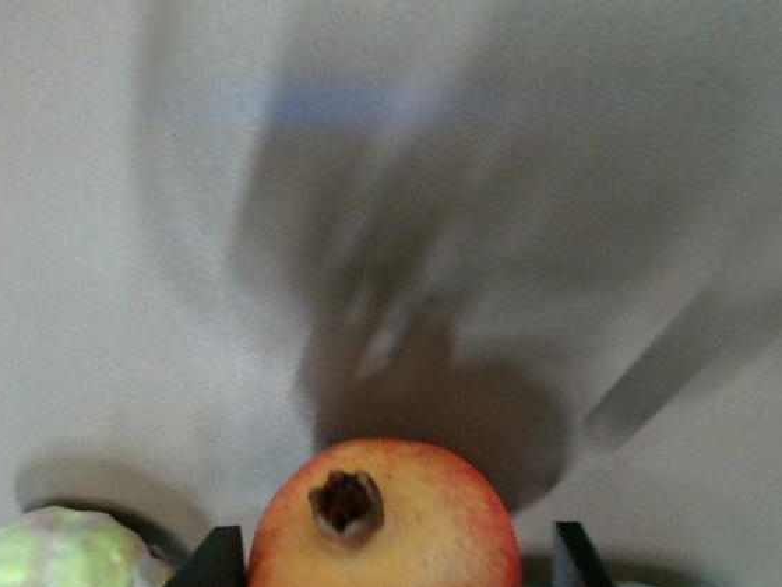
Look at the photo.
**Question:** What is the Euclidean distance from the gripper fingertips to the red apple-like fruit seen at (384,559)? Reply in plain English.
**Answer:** Looks like 0.039 metres.

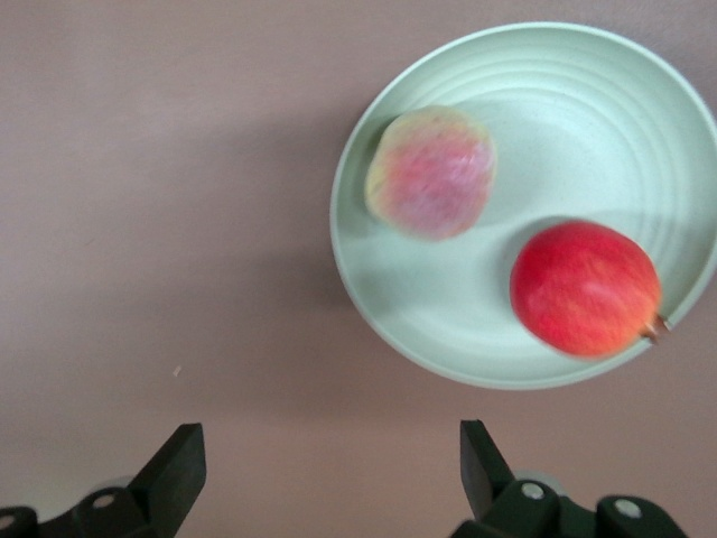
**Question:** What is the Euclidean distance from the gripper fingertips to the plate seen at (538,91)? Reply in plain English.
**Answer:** Looks like 0.220 metres.

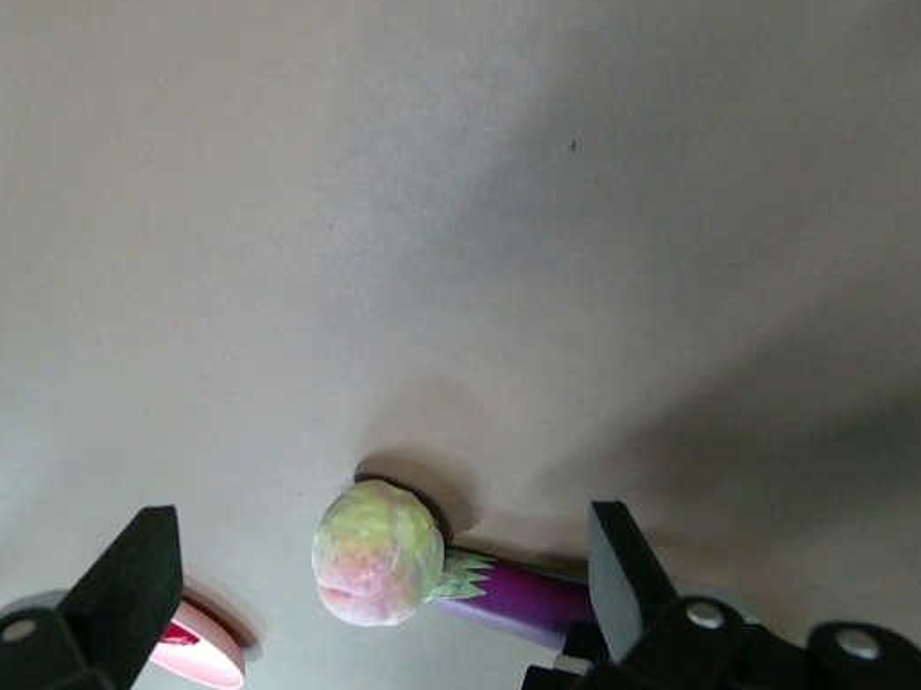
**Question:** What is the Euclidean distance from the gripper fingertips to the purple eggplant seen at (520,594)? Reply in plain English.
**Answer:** Looks like 0.280 metres.

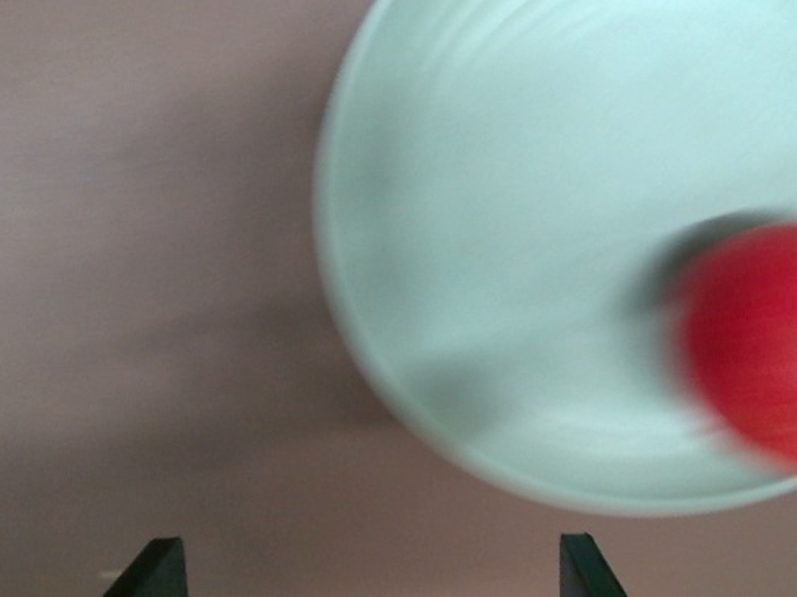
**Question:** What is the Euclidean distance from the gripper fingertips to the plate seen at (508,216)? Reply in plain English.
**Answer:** Looks like 0.120 metres.

